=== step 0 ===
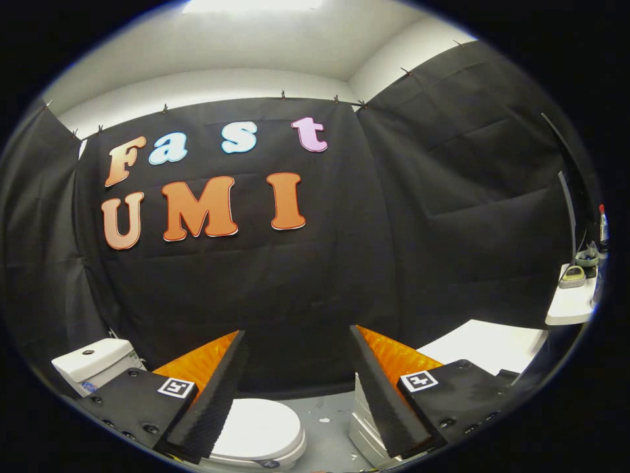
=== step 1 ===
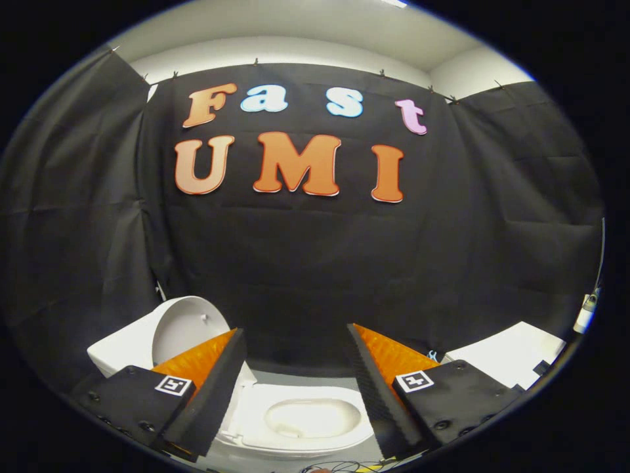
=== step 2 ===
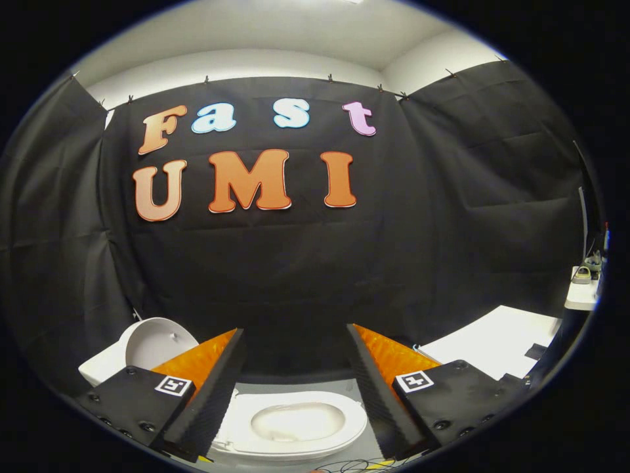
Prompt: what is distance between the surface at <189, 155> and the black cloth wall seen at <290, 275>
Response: Roughly 87.6 cm.

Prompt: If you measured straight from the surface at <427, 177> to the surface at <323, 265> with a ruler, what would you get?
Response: Roughly 89.6 cm.

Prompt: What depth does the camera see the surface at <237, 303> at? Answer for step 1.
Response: Roughly 99.2 cm.

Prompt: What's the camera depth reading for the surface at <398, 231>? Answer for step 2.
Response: Roughly 113.1 cm.

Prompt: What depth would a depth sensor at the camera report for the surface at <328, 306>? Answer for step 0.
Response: Roughly 106.7 cm.

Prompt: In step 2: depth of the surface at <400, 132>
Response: Roughly 118.8 cm.

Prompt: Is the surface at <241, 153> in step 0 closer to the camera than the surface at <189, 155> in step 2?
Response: No.

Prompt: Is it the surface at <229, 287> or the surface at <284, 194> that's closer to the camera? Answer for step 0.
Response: The surface at <229, 287>.

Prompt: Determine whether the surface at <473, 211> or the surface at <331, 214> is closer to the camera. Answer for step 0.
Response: The surface at <473, 211>.

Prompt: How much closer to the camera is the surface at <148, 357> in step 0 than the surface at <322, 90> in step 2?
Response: 33.2 cm.

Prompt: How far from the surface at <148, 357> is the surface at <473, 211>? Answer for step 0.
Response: Roughly 195.4 cm.

